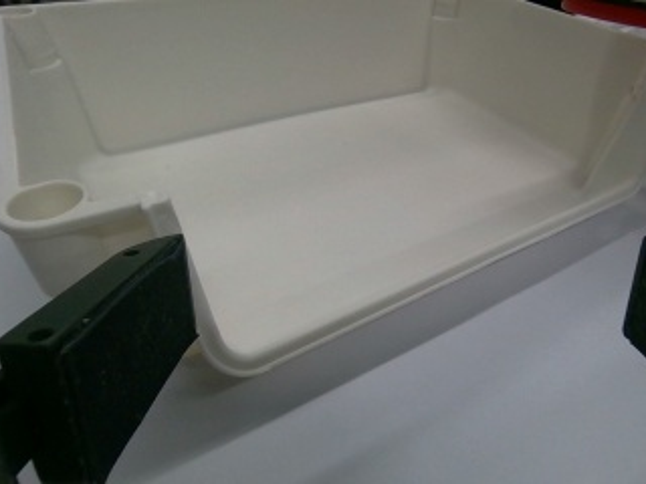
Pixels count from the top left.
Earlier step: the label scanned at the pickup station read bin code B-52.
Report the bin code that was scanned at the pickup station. The bin code scanned at the pickup station was B-52.
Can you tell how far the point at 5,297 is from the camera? 20.4 centimetres
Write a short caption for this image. Gripper in front of an empty cream bin
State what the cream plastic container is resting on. The cream plastic container is resting on a pale, whitish surface.
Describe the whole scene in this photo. An empty cream-coloured plastic tray with raised walls and a low, open front edge sits on a pale surface. A round cup-like recess is built into its left corner. Dark gripper fingers come into view at the left and right edges, and a bit of something red shows at the top right.
